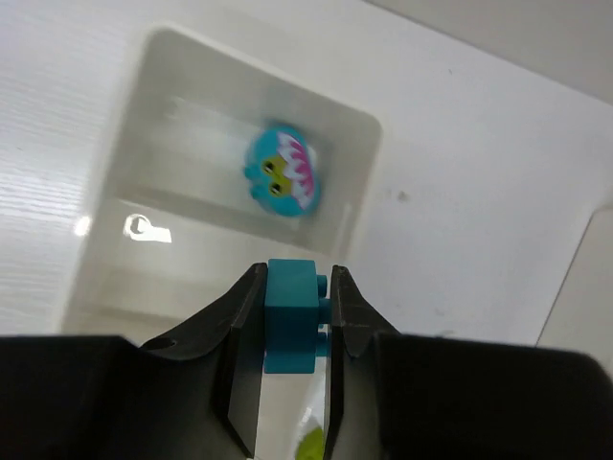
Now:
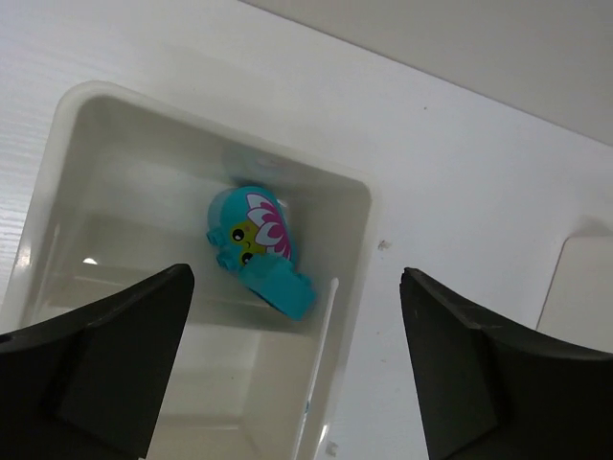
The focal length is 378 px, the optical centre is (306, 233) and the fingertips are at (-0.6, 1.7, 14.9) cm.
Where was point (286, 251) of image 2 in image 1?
[310, 185]
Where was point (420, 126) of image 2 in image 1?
[444, 87]
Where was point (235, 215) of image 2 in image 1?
[267, 150]
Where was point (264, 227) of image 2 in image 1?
[292, 163]
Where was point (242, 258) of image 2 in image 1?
[271, 187]
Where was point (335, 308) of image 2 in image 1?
[345, 230]
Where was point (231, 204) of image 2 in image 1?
[265, 141]
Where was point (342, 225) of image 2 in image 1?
[356, 159]
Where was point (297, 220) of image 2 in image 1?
[322, 165]
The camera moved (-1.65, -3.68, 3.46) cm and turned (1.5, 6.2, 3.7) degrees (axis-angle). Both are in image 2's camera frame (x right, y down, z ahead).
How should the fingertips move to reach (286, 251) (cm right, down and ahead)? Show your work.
Match in image 1: (310, 185)
Lens distortion: small
With the camera's turn undone = (310, 185) rotated by (-1.5, -6.2, -3.7) degrees = (266, 196)
Parallax in y = 196 - 251 = -55 px
Pixels from centre = 196 - 233 = -37 px
Depth = (focal length * move down - pixels from centre * move ahead) / parallax = (378 * (-3.68) - (-37) * 3.46) / (-55) = (-1391.04 - (-128.02)) / (-55) = -1263.02 / (-55) = 23.0 cm
Right of the camera = (x - centre x) * depth / focal length = (286 - 306) * 23.0 / 378 = -1.2 cm
Down from the camera = (y - centre y) * depth / focal length = (251 - 233) * 23.0 / 378 = 1.1 cm
From the fingertips = (right, down, depth) - fingertips = (-1.2, 1.1, 23.0) - (-0.6, 1.7, 14.9) = (-0.6, -0.6, 8.1) cm
Would the fingertips close on that exact spot? no
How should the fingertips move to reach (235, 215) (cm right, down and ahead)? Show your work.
Match in image 1: (267, 150)
Lens distortion: small
With the camera's turn undone = (267, 150) rotated by (-1.5, -6.2, -3.7) degrees = (220, 163)
Parallax in y = 163 - 215 = -52 px
Pixels from centre = 163 - 233 = -70 px
Depth = (focal length * move down - pixels from centre * move ahead) / parallax = (378 * (-3.68) - (-70) * 3.46) / (-52) = (-1391.04 - (-242.2)) / (-52) = -1148.84 / (-52) = 22.1 cm
Right of the camera = (x - centre x) * depth / focal length = (235 - 306) * 22.1 / 378 = -4.2 cm
Down from the camera = (y - centre y) * depth / focal length = (215 - 233) * 22.1 / 378 = -1.1 cm
From the fingertips = (right, down, depth) - fingertips = (-4.2, -1.1, 22.1) - (-0.6, 1.7, 14.9) = (-3.6, -2.8, 7.2) cm
Would the fingertips close on that exact spot? no
